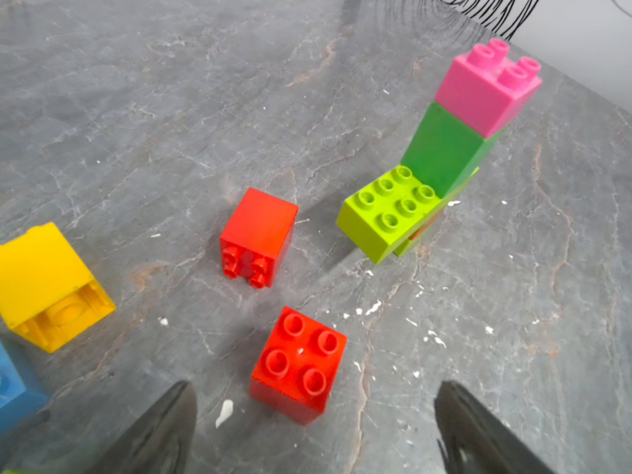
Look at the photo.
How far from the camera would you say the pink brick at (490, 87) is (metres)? Around 0.128 metres.
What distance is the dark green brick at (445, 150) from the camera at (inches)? Around 6.1 inches.
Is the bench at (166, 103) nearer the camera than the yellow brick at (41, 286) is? Nope.
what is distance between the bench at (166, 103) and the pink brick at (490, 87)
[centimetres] Around 23.9 centimetres.
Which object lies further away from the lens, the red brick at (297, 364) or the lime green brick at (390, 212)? The lime green brick.
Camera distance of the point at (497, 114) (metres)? Around 0.131 metres.
